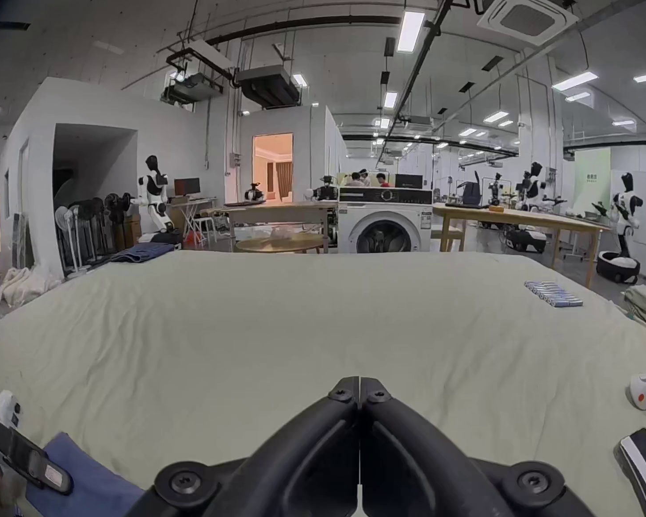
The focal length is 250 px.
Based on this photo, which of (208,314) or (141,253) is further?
(141,253)

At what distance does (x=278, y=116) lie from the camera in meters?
6.018

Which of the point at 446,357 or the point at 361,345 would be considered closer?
the point at 446,357

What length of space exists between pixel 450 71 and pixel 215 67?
7.234 meters

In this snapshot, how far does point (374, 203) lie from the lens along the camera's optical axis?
148.6 centimetres

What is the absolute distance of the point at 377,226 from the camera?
1566 millimetres

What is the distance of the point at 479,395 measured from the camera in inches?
10.70

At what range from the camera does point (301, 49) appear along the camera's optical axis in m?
5.807

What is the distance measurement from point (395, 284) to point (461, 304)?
0.659 feet

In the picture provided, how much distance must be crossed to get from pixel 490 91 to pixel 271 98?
22.418ft

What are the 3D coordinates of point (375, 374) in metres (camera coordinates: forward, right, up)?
(0.350, 0.076, -0.176)

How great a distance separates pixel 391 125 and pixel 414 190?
25.038 ft

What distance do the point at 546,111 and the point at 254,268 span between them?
7.742 meters

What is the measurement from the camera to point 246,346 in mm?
433

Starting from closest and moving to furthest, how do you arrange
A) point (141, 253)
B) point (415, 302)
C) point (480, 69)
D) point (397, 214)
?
point (415, 302), point (141, 253), point (397, 214), point (480, 69)

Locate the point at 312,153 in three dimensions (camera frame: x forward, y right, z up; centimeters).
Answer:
(619.6, -31.6, 270.4)

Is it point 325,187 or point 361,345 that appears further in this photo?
point 325,187

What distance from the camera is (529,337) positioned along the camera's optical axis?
37.0 cm

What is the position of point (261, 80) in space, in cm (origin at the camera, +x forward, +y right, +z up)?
(455.7, -147.1, 384.4)

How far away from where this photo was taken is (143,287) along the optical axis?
2.265 feet

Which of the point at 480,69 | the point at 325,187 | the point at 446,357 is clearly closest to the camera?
the point at 446,357

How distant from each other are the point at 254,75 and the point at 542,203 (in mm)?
6138

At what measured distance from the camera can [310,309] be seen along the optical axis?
0.570 m
